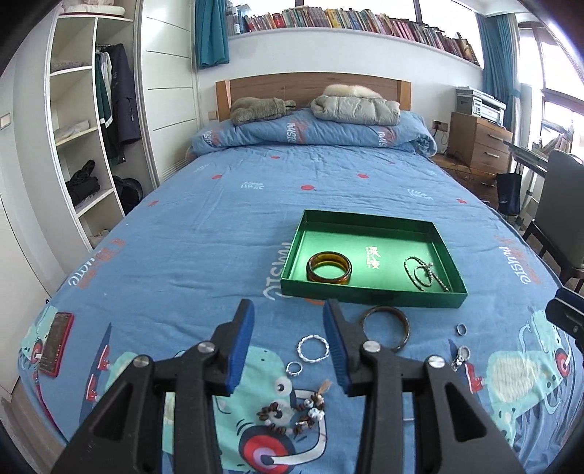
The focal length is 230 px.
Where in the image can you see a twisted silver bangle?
(313, 348)

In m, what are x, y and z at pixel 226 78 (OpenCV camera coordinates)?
(-0.519, -1.392, 1.427)

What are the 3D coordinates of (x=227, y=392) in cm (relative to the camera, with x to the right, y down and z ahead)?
(-2.1, 5.1, 6.4)

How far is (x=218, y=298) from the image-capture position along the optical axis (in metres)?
0.339

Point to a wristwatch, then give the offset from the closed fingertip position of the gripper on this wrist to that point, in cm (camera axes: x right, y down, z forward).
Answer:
(461,357), offset (23.7, 12.0, 8.0)

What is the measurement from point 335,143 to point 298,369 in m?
1.239

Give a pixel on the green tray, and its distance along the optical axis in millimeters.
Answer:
(372, 297), 302 millimeters

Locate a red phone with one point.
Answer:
[56, 345]

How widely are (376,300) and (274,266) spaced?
0.598 feet

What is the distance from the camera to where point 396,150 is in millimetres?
1194

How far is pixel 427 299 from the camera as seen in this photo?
0.283 meters

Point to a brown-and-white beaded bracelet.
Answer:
(292, 416)

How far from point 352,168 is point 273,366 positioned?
0.821 metres

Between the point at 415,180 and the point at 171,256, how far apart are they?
877mm

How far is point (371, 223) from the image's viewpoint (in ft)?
1.541

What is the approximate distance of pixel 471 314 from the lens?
0.874 ft

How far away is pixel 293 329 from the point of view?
29.1 centimetres

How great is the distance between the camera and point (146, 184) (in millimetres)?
1286

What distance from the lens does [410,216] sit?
535 millimetres

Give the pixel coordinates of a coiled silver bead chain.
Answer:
(423, 274)

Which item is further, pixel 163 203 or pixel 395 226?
pixel 163 203

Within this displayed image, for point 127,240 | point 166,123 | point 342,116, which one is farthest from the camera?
point 166,123

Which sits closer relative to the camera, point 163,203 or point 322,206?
point 322,206
